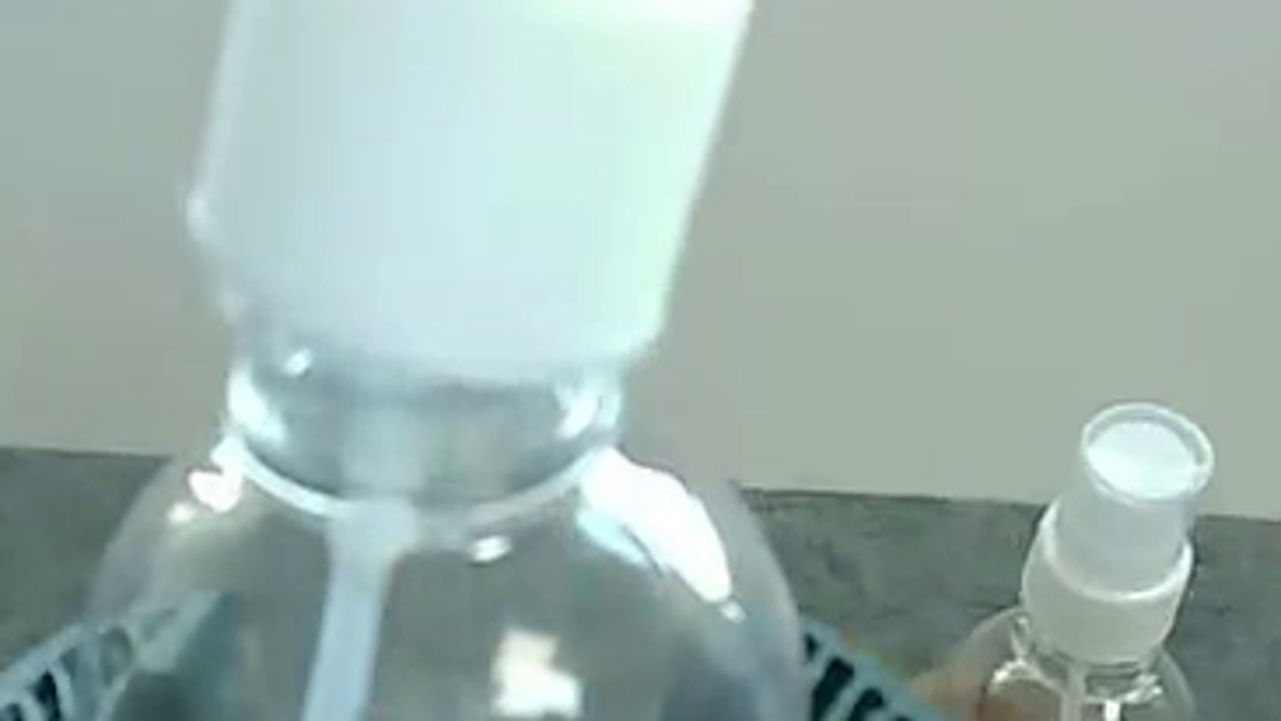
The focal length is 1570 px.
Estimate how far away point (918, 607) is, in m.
0.414
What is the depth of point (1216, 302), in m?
0.421
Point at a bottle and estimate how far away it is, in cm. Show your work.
Position in the image: (1062, 687)
Edge pixels: (943, 666), (1181, 677)
Apparent span = sqrt((1181 - 943)^2 + (677 - 666)^2) = 238 px
Real span ≈ 3.8 cm
Distance = focal length * real span / apparent span = 1570 * 3.8 / 238 = 25.1 cm
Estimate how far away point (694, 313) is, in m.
0.442
